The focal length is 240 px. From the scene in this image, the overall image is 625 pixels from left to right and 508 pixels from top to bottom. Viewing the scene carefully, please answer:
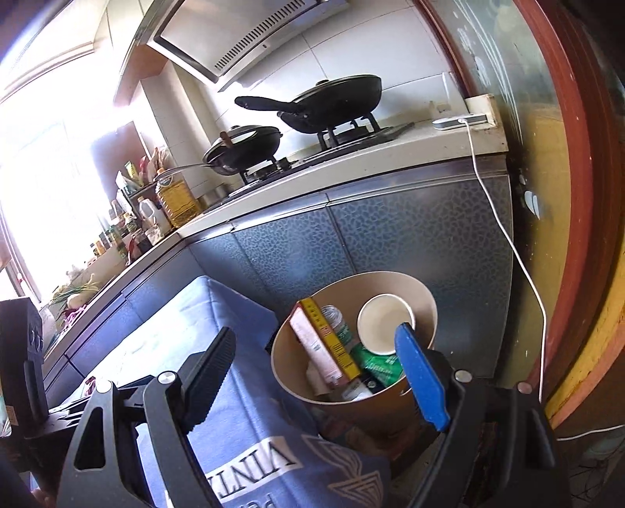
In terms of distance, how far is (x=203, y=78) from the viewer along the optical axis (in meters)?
0.78

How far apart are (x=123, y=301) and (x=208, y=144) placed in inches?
36.63

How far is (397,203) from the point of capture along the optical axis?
1.358 feet

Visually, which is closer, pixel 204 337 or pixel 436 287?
pixel 204 337

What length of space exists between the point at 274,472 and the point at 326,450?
2.52 inches

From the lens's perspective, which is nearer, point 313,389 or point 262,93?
point 313,389

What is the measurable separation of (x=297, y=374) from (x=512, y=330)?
488 millimetres

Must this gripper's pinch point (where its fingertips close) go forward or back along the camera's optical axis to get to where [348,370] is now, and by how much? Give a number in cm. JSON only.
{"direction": "forward", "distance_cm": 13.6}

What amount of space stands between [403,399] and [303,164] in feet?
1.68

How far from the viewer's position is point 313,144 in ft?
3.19

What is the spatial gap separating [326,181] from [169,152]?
1.18 m

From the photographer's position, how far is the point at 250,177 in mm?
848

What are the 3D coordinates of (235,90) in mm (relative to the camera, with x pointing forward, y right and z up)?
(937, -410, 911)

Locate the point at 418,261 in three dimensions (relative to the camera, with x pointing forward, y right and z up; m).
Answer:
(0.463, 0.213, 0.013)

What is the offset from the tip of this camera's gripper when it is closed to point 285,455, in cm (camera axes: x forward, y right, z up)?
(1.7, -2.4, -11.0)

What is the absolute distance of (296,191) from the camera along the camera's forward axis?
0.49 m

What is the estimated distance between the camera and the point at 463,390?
0.205 feet

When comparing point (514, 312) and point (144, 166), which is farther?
point (144, 166)

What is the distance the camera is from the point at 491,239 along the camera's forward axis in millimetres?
348

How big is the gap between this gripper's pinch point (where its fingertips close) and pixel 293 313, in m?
0.20

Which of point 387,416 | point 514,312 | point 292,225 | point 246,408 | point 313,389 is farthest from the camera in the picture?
point 292,225

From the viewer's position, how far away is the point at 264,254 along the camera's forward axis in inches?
28.03

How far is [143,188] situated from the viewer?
41.80 inches

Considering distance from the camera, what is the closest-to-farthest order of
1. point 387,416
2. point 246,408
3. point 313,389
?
point 246,408 → point 387,416 → point 313,389

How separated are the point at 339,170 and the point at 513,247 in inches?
12.57

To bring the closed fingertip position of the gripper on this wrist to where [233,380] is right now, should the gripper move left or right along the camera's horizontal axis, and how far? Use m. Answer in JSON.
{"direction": "left", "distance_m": 0.087}

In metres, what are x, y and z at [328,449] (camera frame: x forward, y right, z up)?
(0.181, 0.013, -0.174)
